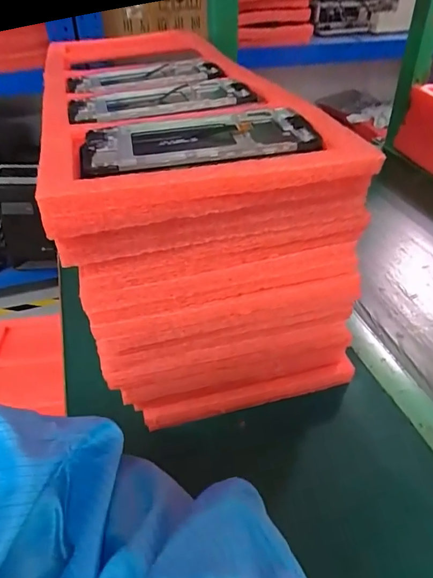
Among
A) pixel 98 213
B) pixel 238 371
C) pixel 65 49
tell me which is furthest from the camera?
pixel 65 49

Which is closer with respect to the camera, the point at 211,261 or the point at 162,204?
the point at 162,204

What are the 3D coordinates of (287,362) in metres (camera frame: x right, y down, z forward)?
(0.063, 0.066, 0.381)

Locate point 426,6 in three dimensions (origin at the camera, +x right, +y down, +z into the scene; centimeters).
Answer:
(37.4, -50.2, 75.9)

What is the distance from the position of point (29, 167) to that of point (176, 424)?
134.2cm

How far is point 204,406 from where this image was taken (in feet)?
1.310

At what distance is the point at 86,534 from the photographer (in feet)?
0.806

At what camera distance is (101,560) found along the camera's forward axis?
230 mm

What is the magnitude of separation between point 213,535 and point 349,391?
0.829 ft

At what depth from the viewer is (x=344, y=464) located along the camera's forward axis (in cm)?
37.8

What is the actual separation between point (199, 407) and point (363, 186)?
239mm

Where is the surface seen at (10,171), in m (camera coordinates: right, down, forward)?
(-0.711, -0.407, 1.479)

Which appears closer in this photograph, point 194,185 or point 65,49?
point 194,185

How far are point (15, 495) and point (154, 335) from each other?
0.422ft

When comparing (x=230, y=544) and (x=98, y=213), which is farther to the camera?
(x=98, y=213)

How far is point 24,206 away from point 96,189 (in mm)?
1407

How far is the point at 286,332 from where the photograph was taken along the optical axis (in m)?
0.354

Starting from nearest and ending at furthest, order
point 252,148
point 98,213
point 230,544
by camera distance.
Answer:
point 230,544 → point 98,213 → point 252,148

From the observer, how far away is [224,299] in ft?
1.028

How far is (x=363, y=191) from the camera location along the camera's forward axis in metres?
0.288

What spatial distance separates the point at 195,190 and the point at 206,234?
38mm

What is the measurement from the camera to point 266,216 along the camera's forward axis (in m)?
0.278

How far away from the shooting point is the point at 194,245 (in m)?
0.280
